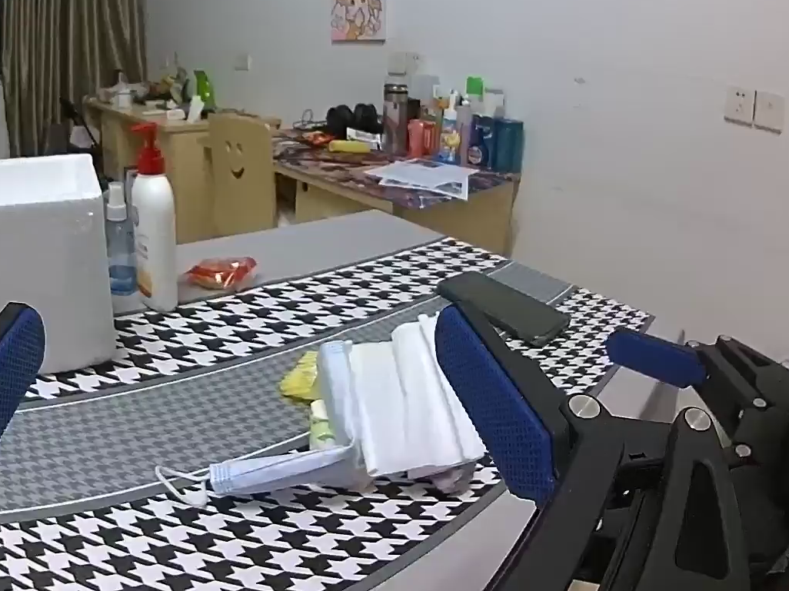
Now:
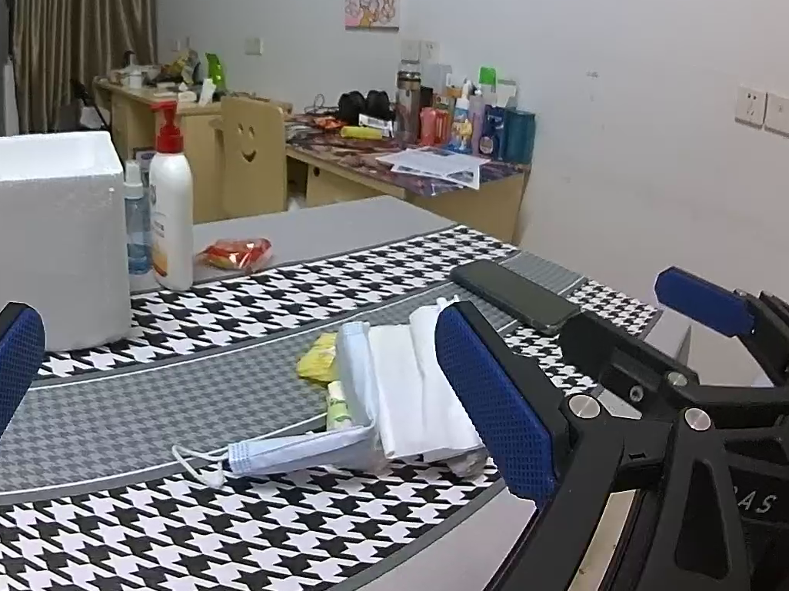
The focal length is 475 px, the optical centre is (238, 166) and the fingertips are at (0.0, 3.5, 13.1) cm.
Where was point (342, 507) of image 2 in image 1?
[326, 525]
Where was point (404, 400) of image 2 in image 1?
[386, 418]
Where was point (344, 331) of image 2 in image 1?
[324, 351]
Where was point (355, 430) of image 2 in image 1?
[336, 449]
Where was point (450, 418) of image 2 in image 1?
[432, 436]
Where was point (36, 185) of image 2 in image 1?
[18, 210]
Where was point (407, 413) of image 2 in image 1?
[390, 431]
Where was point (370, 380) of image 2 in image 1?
[350, 399]
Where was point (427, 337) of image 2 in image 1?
[411, 353]
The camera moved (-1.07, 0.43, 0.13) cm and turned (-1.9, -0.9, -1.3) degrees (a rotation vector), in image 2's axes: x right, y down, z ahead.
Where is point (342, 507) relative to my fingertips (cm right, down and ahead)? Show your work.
Match in image 1: (326, 525)
Lens distortion: too large to triangulate
Depth ~ 22.2 cm
Right of the camera ~ 6.2 cm
Down from the camera ~ 20.1 cm
From the fingertips = (right, down, depth) - fingertips = (6.2, 20.1, 22.2) - (0.0, 3.5, 13.1) = (6.2, 16.6, 9.1) cm
Is that point where the fingertips would close? no
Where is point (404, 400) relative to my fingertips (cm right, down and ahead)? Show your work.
Match in image 1: (386, 418)
Lens distortion: too large to triangulate
Depth ~ 25.7 cm
Right of the camera ~ 10.3 cm
Down from the camera ~ 14.6 cm
From the fingertips = (right, down, depth) - fingertips = (10.3, 14.6, 25.7) - (0.0, 3.5, 13.1) = (10.3, 11.1, 12.6) cm
Is that point where the fingertips would close? no
